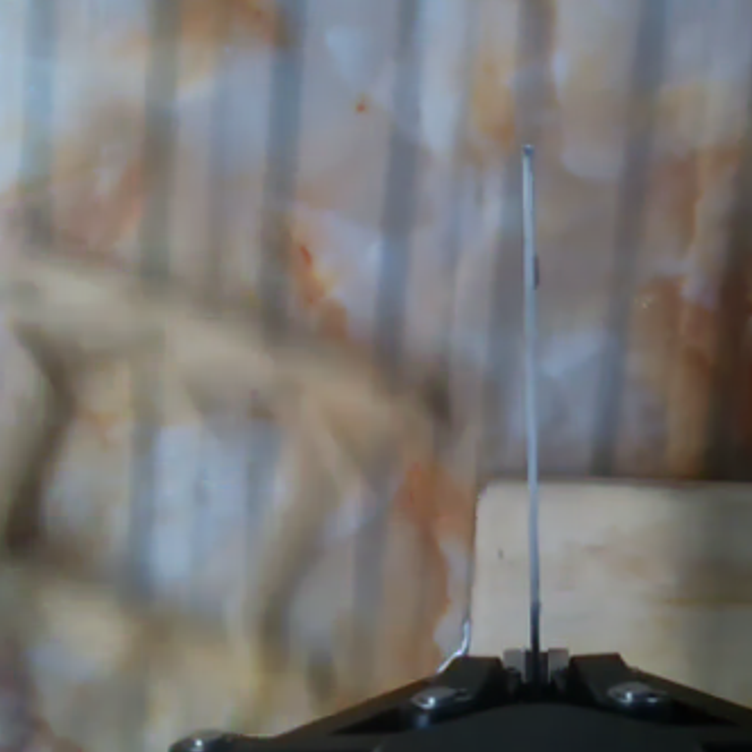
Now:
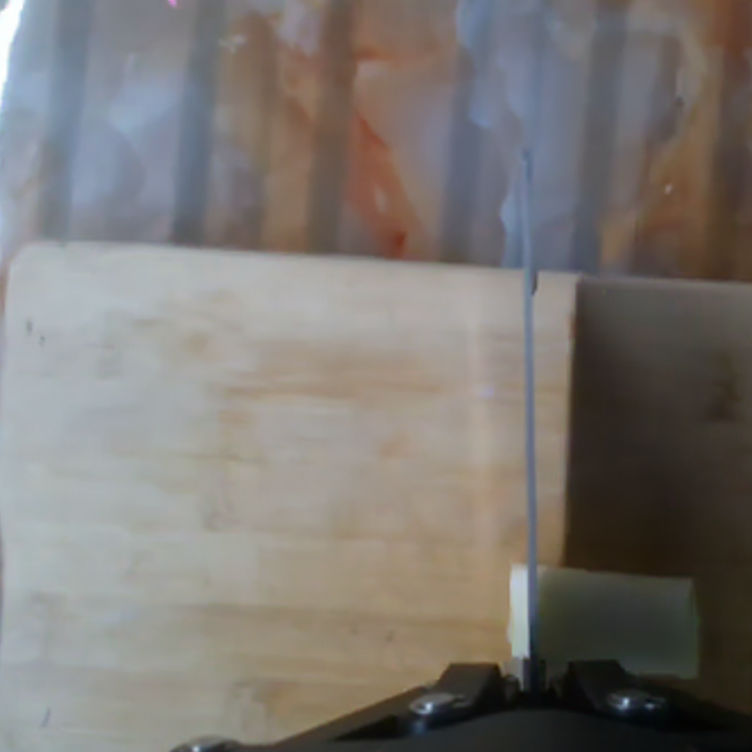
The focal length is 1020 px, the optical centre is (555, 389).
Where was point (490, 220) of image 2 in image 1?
out of view
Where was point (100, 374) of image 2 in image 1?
[558, 591]
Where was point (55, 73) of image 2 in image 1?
[493, 328]
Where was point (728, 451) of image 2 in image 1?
out of view
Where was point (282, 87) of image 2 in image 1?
[684, 337]
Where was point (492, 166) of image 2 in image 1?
out of view
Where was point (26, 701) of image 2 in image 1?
out of view
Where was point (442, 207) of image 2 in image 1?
out of view
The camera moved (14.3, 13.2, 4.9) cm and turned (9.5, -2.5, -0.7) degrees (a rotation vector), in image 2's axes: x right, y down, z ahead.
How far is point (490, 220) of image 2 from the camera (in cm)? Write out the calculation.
Match in image 1: out of view, so can't triangulate
Depth ~ 30.5 cm
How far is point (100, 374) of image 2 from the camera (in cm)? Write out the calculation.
Match in image 1: (558, 591)
Lens distortion: small
With the camera's turn undone = (558, 591) rotated by (-9.5, 2.5, 0.7) degrees = (600, 775)
Disparity in x = 600 - 100 = 500 px
Pixels from centre = 600 - 555 = 45 px
Depth = (focal length * move right - pixels from centre * move ahead) / disparity = (1020 * 14.3 - 45 * 4.9) / 500 = (14586 - 220.5) / 500 = 14365.5 / 500 = 28.7 cm
